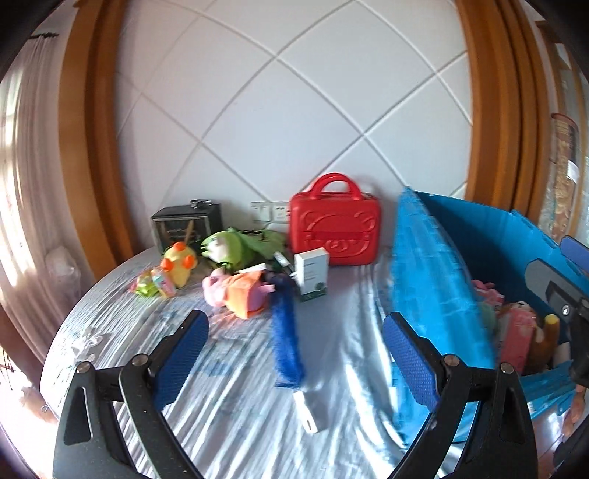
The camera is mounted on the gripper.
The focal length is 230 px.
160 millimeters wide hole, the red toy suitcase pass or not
no
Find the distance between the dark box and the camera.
~754 millimeters
